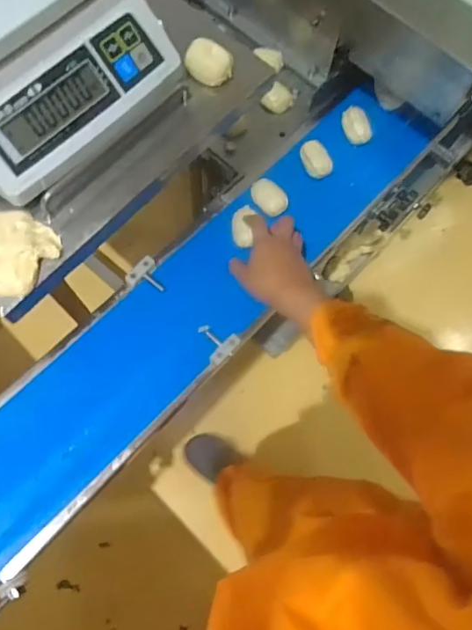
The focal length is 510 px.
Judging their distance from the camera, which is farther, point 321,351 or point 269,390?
point 269,390

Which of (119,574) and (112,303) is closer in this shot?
(112,303)

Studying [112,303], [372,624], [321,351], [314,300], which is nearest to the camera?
[372,624]

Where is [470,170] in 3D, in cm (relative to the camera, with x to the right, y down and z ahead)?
(81.3, -50.1, 176.2)

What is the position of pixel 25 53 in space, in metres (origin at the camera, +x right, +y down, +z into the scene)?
(-0.203, -0.252, 0.486)

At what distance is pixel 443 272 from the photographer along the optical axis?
1.82 meters

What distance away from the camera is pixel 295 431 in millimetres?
1191

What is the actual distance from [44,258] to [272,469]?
0.77 meters

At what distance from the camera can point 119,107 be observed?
546 mm

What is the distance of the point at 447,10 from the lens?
2.274ft

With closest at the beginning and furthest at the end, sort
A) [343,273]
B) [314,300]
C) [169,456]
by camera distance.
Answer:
[314,300], [343,273], [169,456]

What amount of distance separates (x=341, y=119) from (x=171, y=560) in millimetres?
1126

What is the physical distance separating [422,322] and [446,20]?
1.31 metres

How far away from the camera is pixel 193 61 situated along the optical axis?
1.960 feet

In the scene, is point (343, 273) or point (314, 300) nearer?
point (314, 300)

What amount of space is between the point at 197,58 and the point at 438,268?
4.826 feet

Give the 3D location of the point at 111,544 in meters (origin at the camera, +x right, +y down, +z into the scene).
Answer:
(-0.326, 0.598, 1.318)

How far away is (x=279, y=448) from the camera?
1178 mm

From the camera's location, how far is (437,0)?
0.69 m

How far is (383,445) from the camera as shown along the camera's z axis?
434mm

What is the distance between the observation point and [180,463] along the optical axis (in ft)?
4.55

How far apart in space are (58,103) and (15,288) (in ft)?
0.63

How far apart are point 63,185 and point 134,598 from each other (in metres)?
1.14
